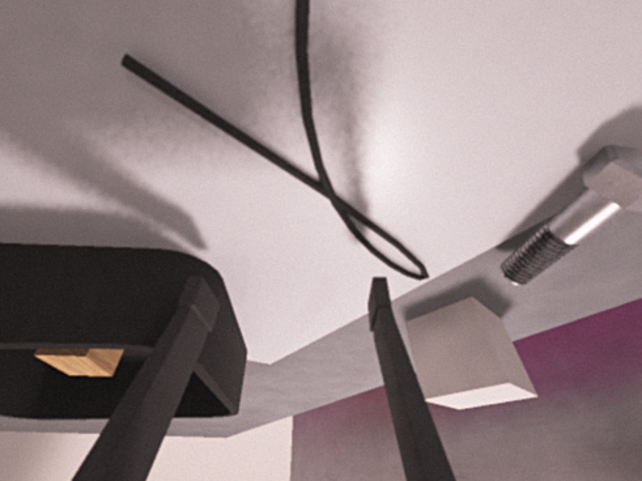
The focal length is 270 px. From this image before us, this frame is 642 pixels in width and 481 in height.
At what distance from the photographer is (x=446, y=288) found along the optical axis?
188 mm

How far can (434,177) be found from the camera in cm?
11.6

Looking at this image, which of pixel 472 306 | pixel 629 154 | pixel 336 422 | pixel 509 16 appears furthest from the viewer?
pixel 336 422

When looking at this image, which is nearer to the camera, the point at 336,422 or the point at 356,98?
the point at 356,98

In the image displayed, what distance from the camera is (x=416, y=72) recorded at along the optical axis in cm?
8.6

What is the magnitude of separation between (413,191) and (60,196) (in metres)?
0.155

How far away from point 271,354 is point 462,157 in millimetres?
251

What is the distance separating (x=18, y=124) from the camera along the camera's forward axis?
9.7cm

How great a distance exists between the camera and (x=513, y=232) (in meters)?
0.144

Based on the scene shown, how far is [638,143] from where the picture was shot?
106mm

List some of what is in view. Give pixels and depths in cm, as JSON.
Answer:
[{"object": "bolt", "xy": [590, 209], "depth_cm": 11.0}, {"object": "bin", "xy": [100, 315], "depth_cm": 12.3}, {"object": "cube", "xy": [466, 357], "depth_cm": 18.3}]

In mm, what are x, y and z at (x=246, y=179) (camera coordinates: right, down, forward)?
(-31, -25, 116)

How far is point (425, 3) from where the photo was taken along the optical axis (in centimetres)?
7.3

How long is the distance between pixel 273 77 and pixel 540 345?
21.66 inches

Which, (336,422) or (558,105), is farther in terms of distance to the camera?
(336,422)

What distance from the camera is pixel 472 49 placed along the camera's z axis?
0.081 m

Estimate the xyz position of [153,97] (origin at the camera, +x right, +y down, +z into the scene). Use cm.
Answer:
(-5.5, -4.7, 9.1)

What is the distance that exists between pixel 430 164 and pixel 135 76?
0.107 metres
